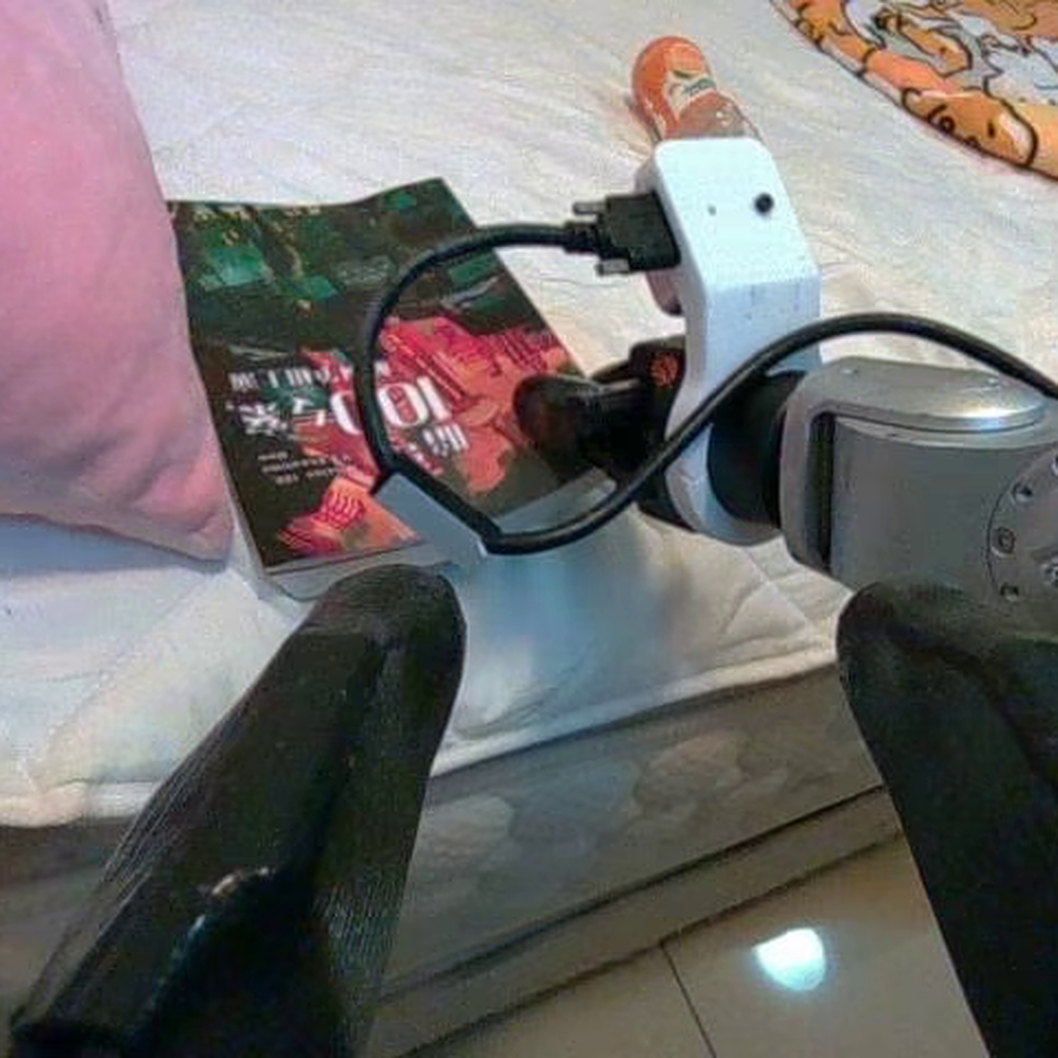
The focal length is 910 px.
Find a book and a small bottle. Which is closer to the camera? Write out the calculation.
Book: at (283, 281), depth ≈ 38.9 cm
Small bottle: at (679, 100), depth ≈ 63.6 cm
Comparison: 38.9 < 63.6
Answer: book
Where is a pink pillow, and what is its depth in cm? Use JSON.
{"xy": [34, 380], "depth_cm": 22.9}
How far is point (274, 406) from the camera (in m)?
0.34
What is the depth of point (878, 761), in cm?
9.8
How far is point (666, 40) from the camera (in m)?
0.66
